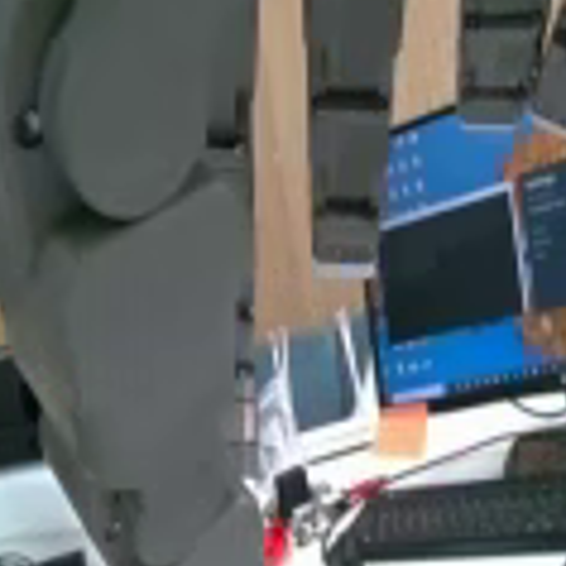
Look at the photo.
> Which one is more distant from the lens: the spot at <7, 414> or the spot at <11, 558>?
(A) the spot at <7, 414> (B) the spot at <11, 558>
(A)
> Along the viewing direction, how far away is the spot at <491, 199>?
(A) 90.6 centimeters (B) 43.9 centimeters
(A)
> Compute the depth of the spot at <299, 472> in camera coordinates.
(A) 320.7 centimeters (B) 179.1 centimeters (C) 100.0 centimeters
(C)
> Does the camera see the spot at <400, 208> from a shorter distance than the spot at <501, 482>?
(A) No (B) Yes
(A)
> Tell me the distance from the viewpoint to the spot at <333, 530>.
(A) 136.6 centimeters (B) 88.2 centimeters
(B)
